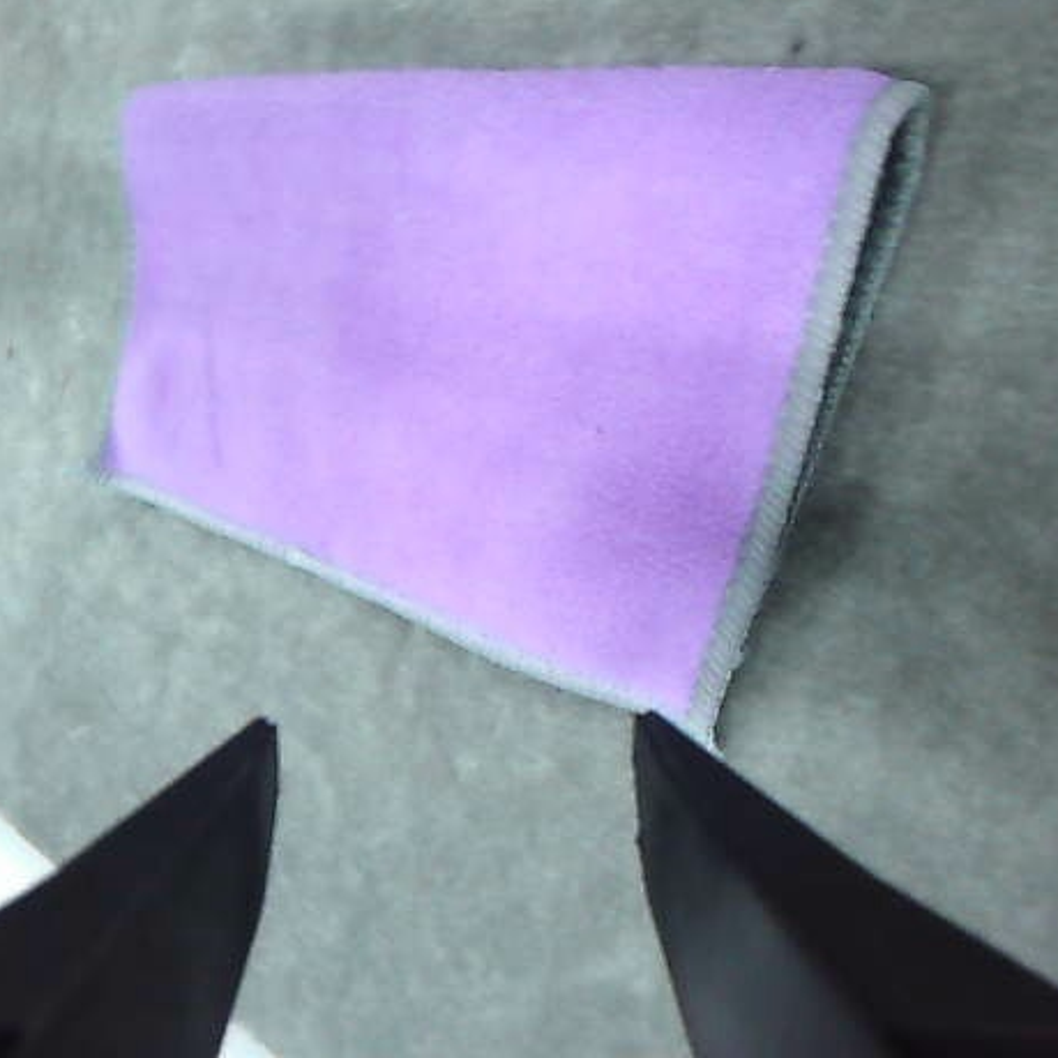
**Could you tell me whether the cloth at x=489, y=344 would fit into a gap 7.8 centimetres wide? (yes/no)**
no

